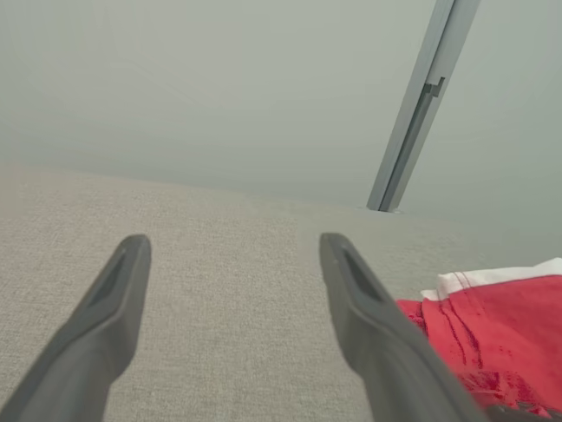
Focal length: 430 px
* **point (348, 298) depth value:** 8 cm
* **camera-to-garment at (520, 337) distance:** 26 cm
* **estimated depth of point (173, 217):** 39 cm
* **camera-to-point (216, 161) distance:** 75 cm
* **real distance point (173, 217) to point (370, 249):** 19 cm
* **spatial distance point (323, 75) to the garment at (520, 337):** 55 cm
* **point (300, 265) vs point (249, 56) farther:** point (249, 56)
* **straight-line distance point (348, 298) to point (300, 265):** 27 cm
